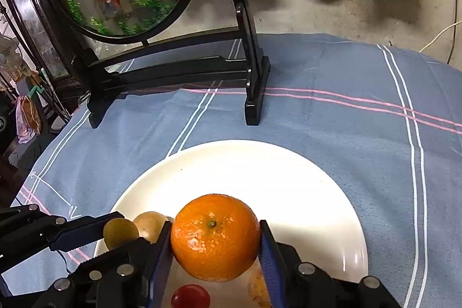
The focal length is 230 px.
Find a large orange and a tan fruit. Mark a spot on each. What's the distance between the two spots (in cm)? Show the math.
Large orange: at (215, 237), depth ≈ 9.3 cm
Tan fruit: at (257, 291), depth ≈ 15.1 cm
Difference in the image plane ≈ 7.1 cm
Depth difference = 15.1 - 9.3 = 5.8 cm
Distance = √(difference in the image plane² + depth difference²) = √(7.1² + 5.8²) = 9.2 cm
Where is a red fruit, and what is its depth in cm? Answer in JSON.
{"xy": [190, 300], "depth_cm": 15.8}
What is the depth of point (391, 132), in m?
0.21
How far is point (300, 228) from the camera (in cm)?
18.8
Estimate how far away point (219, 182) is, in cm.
24.1
